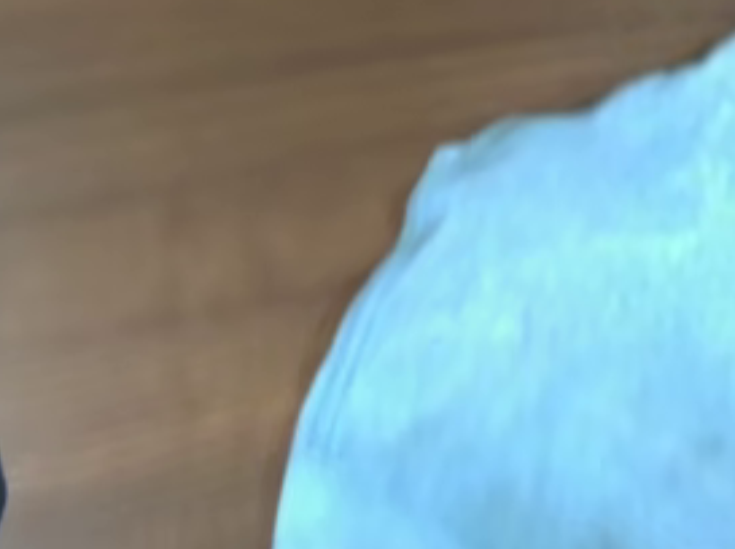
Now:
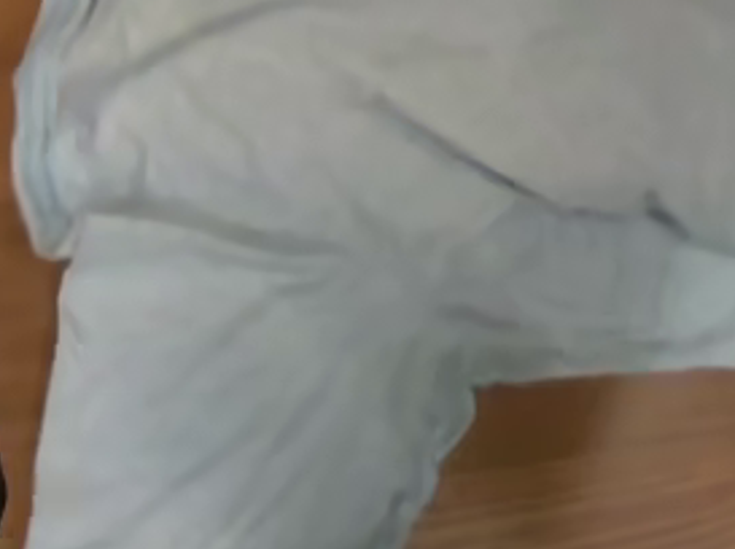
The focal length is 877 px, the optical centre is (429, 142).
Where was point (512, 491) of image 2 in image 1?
out of view
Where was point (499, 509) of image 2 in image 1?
out of view
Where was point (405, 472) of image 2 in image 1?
out of view
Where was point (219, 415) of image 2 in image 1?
out of view
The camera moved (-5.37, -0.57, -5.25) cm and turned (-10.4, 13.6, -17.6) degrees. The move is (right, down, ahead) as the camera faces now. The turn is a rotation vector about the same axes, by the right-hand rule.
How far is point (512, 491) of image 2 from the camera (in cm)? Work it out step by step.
Same point in image 1: out of view, so can't triangulate
Depth: about 42.9 cm
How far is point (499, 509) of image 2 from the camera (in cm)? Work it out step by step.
Same point in image 1: out of view, so can't triangulate
Depth: about 42.4 cm
